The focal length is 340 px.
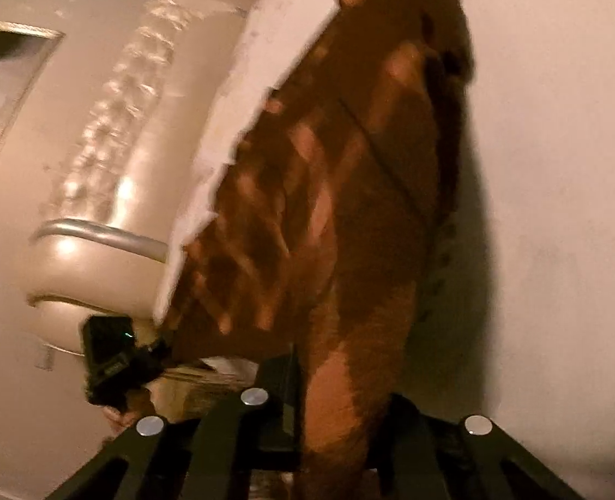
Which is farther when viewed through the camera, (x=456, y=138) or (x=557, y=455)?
(x=456, y=138)

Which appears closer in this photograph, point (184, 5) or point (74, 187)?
point (74, 187)

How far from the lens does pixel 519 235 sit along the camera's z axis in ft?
0.326

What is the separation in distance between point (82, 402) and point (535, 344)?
1.579m

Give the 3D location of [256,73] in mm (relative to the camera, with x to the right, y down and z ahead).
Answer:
(-113, -384, 659)

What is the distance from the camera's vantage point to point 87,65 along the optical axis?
127.0 cm

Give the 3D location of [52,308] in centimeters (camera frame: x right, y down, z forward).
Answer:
(-90.9, 20.8, 93.1)

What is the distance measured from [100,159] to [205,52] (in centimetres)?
65.6

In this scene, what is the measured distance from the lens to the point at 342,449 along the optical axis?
0.223 feet

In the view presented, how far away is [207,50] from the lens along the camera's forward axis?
4.171 feet

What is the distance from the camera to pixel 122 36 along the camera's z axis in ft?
4.435

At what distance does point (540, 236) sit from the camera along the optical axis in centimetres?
9.2

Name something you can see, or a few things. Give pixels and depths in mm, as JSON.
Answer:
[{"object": "white sheet", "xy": [588, 167], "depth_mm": 78}, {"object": "padded headboard", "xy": [108, 167], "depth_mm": 1080}]

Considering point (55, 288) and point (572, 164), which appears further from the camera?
point (55, 288)

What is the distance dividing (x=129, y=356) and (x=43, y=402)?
4.237 feet

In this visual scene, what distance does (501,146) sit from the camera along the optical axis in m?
0.112

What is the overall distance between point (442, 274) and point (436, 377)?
0.041 m

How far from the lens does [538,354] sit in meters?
0.082
